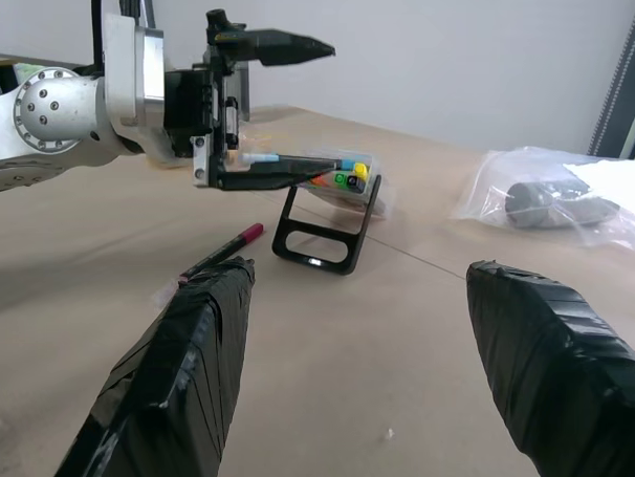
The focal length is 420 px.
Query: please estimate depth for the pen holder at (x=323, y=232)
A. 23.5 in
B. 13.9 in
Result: B
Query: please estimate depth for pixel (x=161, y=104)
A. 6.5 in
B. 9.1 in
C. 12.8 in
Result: B
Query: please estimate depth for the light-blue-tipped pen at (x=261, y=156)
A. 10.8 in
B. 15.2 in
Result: A
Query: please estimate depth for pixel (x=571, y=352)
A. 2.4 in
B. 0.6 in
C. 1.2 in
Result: A
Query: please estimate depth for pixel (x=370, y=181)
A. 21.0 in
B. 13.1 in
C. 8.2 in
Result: B
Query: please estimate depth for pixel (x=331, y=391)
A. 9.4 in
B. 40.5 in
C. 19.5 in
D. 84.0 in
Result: A
